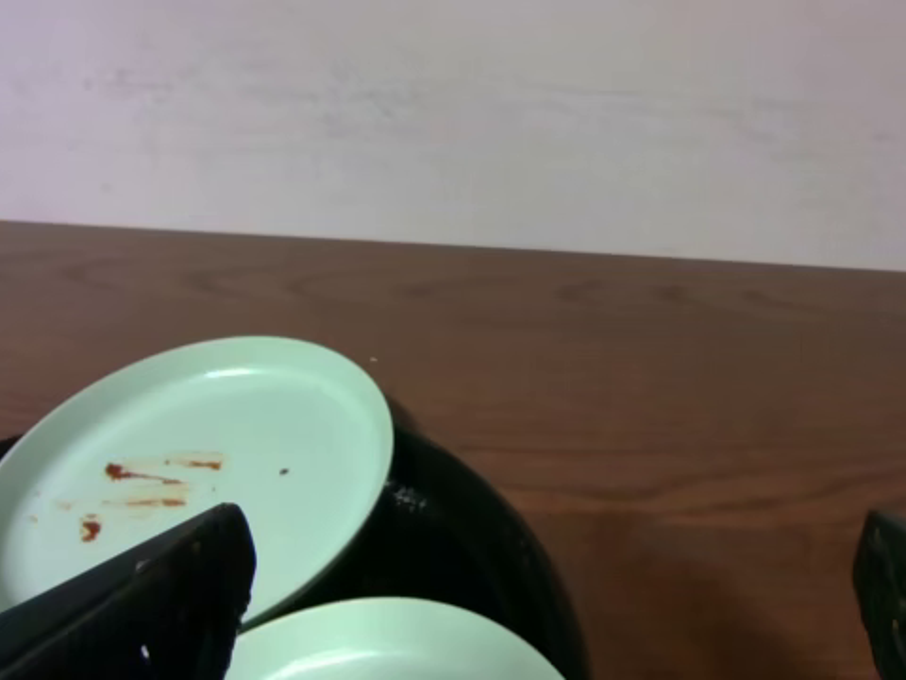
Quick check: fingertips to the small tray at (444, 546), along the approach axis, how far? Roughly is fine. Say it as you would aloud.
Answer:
fifteen centimetres
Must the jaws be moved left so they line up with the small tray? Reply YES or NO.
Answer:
YES
